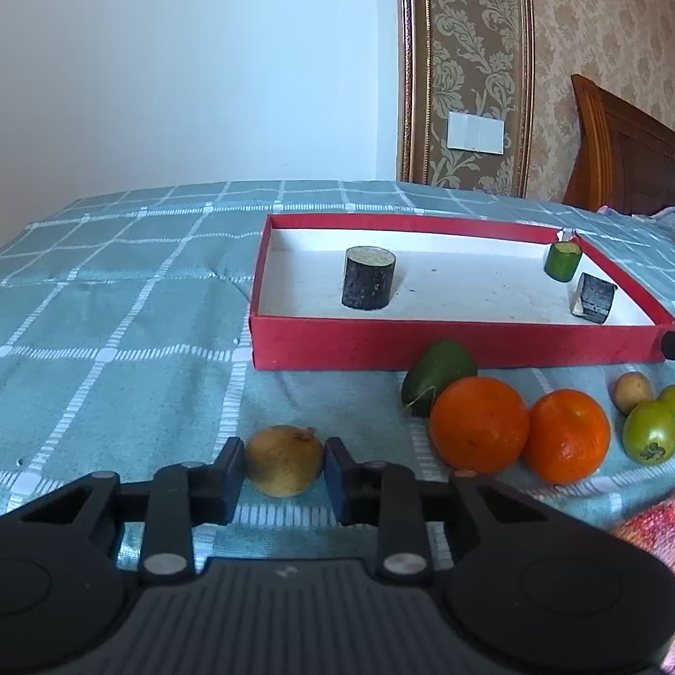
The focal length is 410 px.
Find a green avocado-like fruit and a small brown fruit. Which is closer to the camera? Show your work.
Green avocado-like fruit: at (448, 363), depth ≈ 18.3 cm
Small brown fruit: at (283, 456), depth ≈ 14.0 cm
Compare the depths: 14.0 < 18.3
Answer: small brown fruit
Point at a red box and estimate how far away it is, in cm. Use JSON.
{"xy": [365, 340], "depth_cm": 20.5}
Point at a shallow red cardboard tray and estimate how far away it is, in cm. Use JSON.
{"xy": [286, 343], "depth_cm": 20.9}
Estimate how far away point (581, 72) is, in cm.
78.3
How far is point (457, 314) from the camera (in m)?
0.267
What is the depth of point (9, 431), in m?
0.181
